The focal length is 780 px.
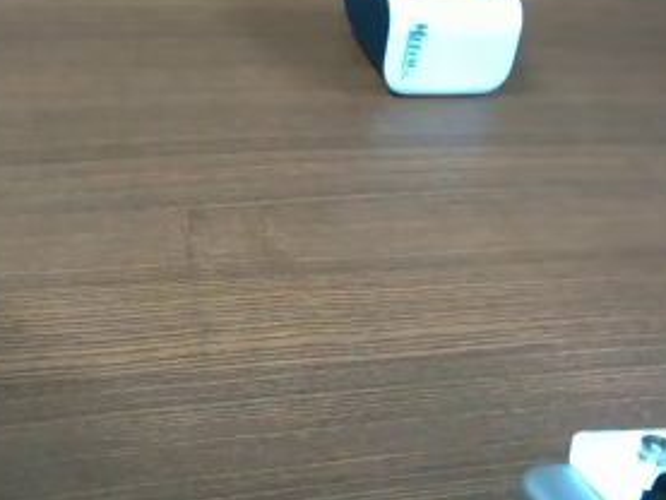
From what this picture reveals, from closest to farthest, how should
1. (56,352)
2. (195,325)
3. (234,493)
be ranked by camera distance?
(234,493) → (56,352) → (195,325)

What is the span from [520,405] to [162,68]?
298 millimetres

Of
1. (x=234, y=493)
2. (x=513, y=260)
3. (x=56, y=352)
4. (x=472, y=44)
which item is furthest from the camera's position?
(x=472, y=44)

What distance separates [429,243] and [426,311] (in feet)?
0.158

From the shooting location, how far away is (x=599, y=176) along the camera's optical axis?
0.467 meters

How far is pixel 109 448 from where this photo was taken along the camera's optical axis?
268 mm

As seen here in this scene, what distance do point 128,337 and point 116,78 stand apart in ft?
0.695

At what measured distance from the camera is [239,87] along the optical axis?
1.564 feet

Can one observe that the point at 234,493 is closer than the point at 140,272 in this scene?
Yes

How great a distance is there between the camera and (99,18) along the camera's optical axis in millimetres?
517

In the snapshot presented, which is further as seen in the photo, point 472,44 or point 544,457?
point 472,44

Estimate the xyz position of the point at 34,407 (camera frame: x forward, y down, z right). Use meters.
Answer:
(0.275, 0.058, -0.109)

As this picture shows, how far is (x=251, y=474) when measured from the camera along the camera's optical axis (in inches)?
10.71

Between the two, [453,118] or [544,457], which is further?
[453,118]

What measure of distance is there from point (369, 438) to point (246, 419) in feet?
0.151

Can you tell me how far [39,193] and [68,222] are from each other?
27 mm

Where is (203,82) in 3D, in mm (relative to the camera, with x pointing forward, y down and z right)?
(475, -103, -81)

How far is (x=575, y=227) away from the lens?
1.392 feet

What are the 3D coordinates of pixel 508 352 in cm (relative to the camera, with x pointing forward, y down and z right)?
(34.3, 4.3, 7.3)

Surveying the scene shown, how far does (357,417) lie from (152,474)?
0.081 meters

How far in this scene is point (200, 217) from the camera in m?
0.375

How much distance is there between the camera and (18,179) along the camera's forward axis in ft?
1.222

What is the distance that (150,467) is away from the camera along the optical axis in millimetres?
266
